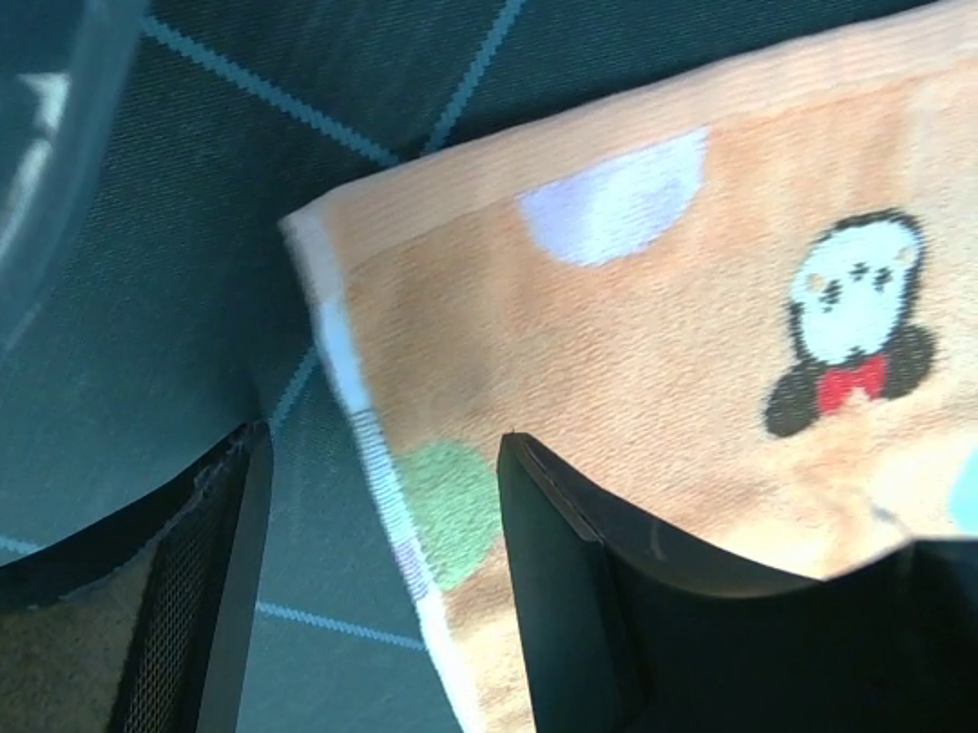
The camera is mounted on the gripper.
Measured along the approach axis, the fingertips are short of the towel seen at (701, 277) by 1.4 in.
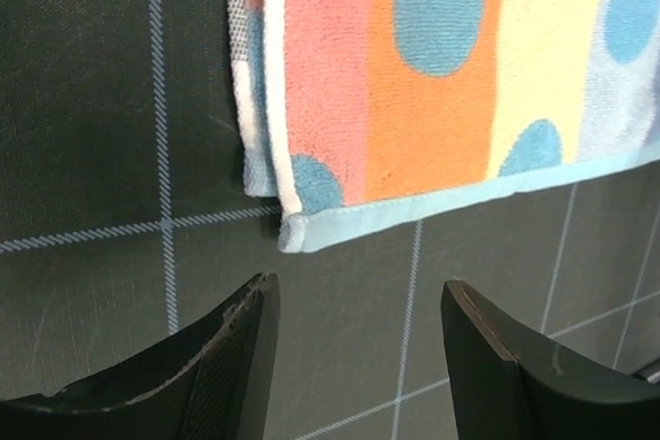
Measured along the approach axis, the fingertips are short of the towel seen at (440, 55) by 3.5 in.
